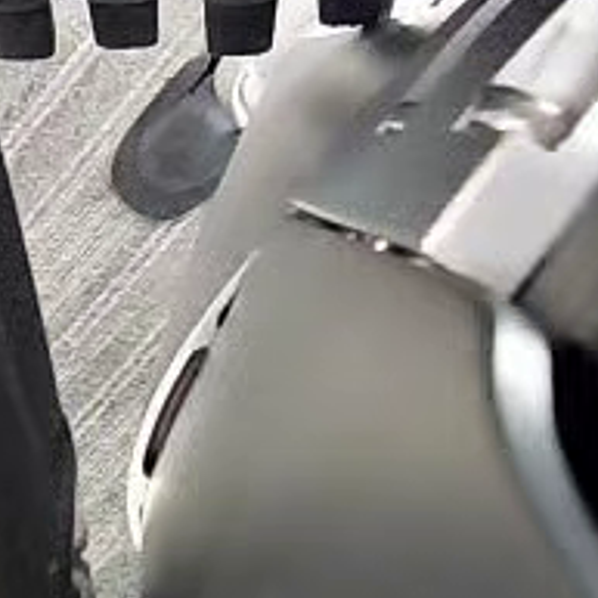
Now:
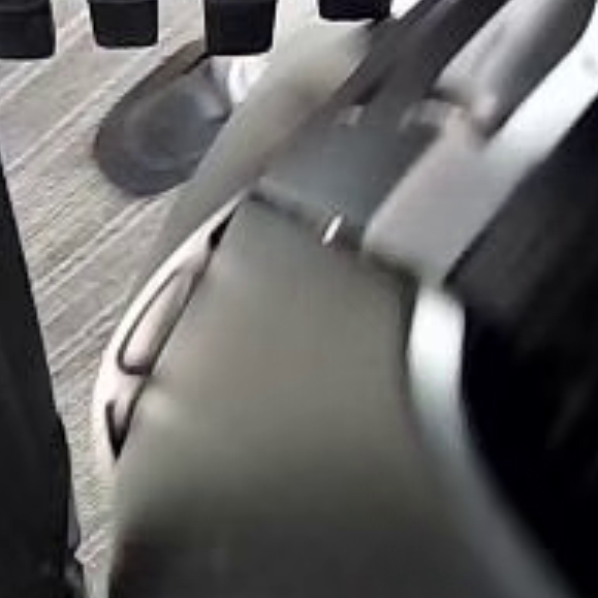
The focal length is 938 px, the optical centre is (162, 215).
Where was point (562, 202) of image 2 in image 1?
moved
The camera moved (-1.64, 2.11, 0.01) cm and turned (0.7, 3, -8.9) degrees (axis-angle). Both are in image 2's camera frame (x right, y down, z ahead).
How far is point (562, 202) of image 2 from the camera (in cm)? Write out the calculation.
In image 1: it moved, so can't triangulate
Depth by eye ≈ 8.1 cm
